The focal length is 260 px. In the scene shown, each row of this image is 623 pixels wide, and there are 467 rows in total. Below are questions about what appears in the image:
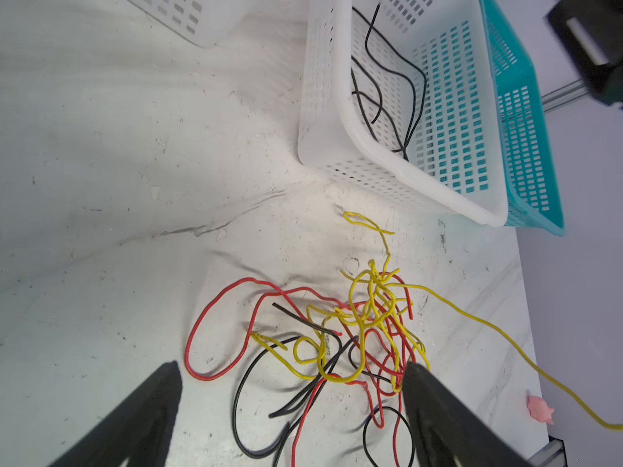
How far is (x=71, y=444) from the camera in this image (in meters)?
0.138

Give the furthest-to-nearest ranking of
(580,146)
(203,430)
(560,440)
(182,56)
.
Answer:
(580,146)
(560,440)
(182,56)
(203,430)

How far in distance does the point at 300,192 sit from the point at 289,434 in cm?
20.0

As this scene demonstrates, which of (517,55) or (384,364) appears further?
(517,55)

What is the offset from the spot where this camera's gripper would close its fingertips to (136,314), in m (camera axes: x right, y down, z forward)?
(-0.108, 0.000, 0.071)

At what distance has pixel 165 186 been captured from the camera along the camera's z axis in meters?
0.189

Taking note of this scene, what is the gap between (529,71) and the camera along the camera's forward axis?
0.552 metres

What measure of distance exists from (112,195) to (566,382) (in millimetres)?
868

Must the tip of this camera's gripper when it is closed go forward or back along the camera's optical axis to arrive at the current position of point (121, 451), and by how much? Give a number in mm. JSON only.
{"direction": "back", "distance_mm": 33}

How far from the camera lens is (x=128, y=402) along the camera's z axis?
0.234 feet

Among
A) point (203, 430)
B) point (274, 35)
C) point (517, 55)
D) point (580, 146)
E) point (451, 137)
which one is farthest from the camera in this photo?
point (580, 146)

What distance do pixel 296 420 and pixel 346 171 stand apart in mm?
210

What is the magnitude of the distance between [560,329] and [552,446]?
220mm

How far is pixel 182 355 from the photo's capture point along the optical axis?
0.179 m

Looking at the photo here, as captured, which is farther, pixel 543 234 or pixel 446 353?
pixel 543 234

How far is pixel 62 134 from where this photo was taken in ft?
0.511

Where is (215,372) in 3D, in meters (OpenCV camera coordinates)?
(-0.071, 0.096, 0.191)

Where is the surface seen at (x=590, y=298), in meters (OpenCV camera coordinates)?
(0.588, 0.128, 0.597)

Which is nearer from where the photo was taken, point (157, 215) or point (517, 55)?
point (157, 215)

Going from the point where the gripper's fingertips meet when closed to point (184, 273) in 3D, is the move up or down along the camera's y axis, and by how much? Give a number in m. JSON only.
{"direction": "up", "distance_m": 0.022}

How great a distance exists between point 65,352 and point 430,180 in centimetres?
26.4

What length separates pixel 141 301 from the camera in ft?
0.554

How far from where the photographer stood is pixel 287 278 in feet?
0.794

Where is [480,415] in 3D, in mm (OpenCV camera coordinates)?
(250, 253, 411)

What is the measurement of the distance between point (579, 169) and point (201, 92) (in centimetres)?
82.7

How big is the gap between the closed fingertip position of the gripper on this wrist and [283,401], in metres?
0.150

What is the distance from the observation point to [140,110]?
187 mm
